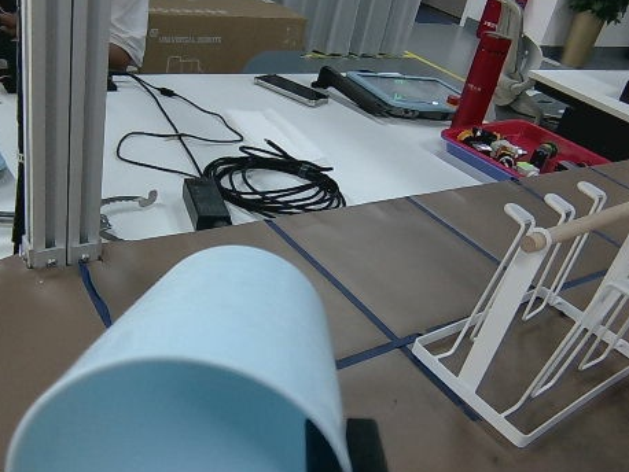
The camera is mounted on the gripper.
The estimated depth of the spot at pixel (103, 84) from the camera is 0.526 m.
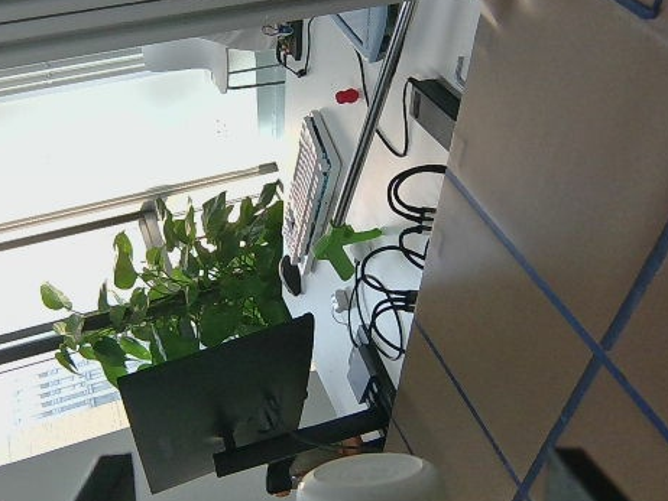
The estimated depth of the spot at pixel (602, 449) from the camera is 0.572 m.
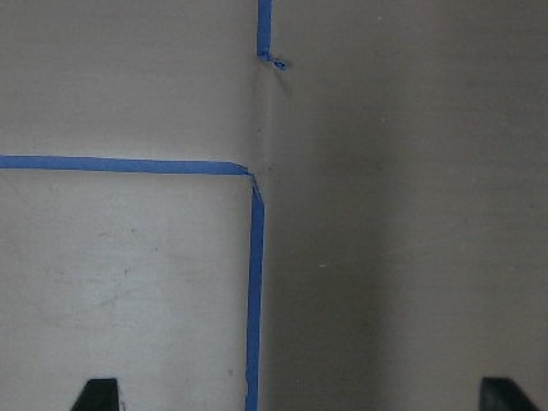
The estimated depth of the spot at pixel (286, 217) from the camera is 0.462 m.
